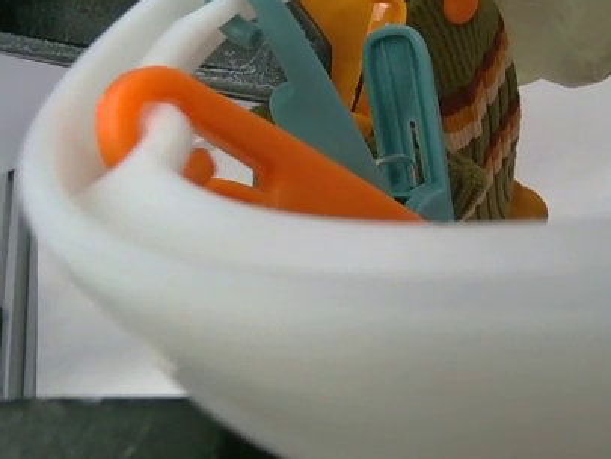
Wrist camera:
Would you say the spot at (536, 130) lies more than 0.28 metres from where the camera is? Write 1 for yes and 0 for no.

1

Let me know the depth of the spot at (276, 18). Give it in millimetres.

~107 millimetres.

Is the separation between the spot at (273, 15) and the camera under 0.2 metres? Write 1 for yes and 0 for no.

1

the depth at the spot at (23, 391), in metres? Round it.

~0.56 metres.

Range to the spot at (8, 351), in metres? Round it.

~0.59 metres.

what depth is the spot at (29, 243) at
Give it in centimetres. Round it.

~67 centimetres.

